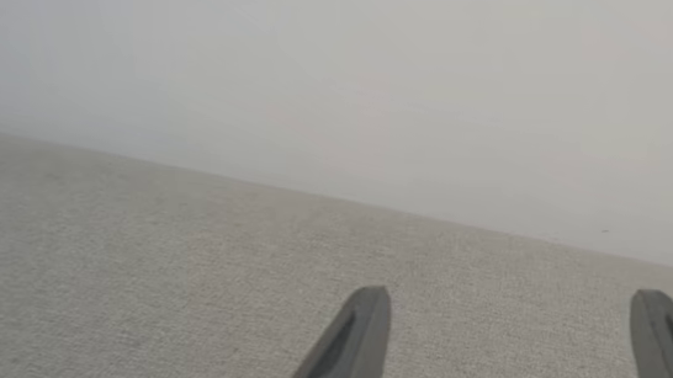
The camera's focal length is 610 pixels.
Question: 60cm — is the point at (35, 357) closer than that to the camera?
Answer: yes

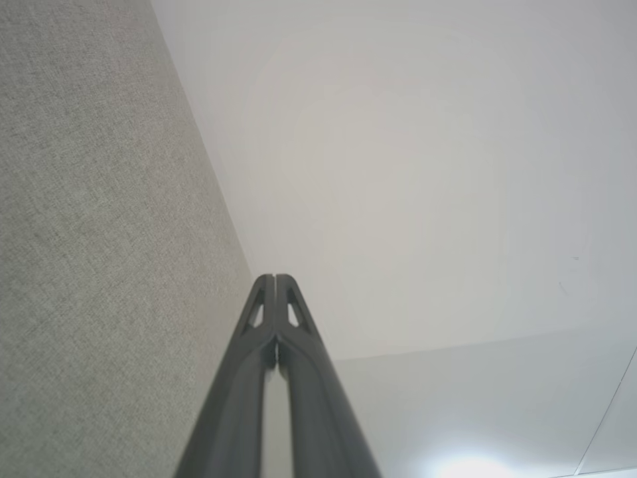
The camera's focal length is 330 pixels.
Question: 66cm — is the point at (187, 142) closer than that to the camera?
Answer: yes

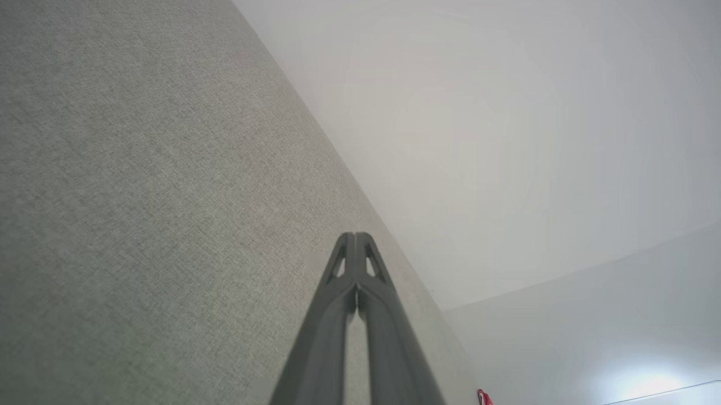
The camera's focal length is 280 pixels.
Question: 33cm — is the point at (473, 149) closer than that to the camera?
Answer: no

